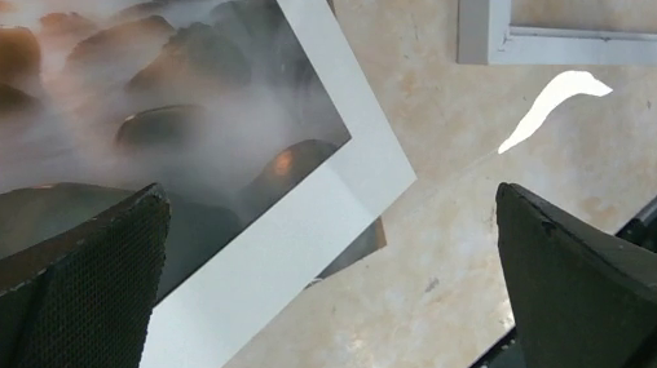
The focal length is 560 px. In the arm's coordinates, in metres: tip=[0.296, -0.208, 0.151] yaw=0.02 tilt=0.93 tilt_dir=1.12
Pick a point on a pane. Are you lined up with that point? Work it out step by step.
Pane: pixel (39, 54)
Going straight down, the gripper lands at: (185, 150)
Error right in the image ≈ -0.060 m
Error up in the image ≈ 0.043 m
Image right, in the arm's axes = (cos(yaw), sin(yaw)) = (cos(0.02), sin(0.02)) = (1.000, 0.020)
Image up, in the arm's axes = (-sin(yaw), cos(yaw)) = (-0.020, 1.000)
Move = error right × image right + error up × image up = -0.060 × (1.000, 0.020) + 0.043 × (-0.020, 1.000) = (-0.061, 0.042) m
Goal = tip + move = (0.296, -0.208) + (-0.061, 0.042) = (0.235, -0.166) m
Distance to move = √((-0.061)² + 0.042²) = 0.074 m
Lined up (within 0.02 m)? 0.074 ≥ 0.02, so no
